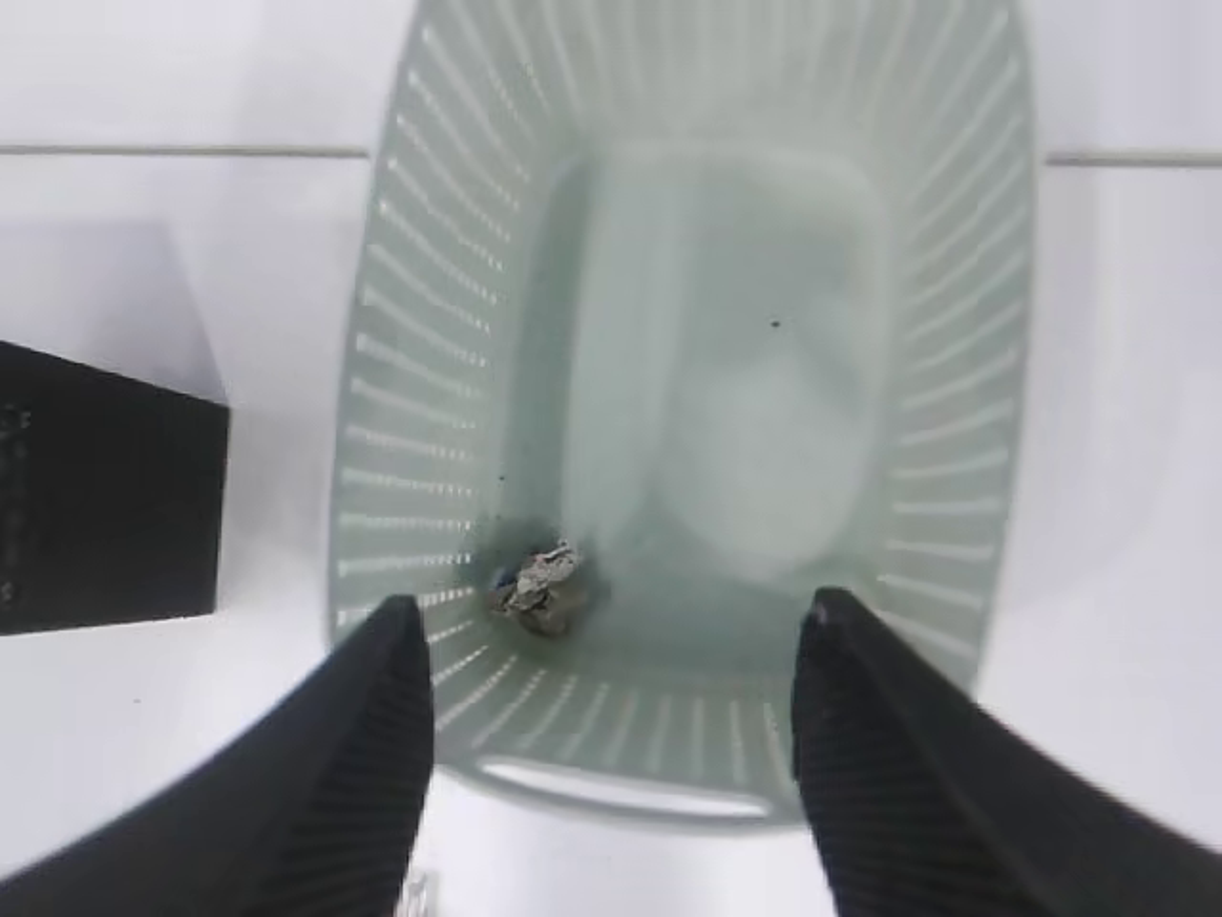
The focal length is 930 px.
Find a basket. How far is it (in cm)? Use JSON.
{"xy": [442, 287], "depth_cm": 27.6}
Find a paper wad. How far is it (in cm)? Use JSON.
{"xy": [545, 583], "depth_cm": 29.4}
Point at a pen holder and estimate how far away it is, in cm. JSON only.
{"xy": [96, 488], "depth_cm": 25.9}
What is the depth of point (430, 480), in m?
0.279
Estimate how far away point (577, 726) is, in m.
0.252
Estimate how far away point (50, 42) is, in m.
0.355
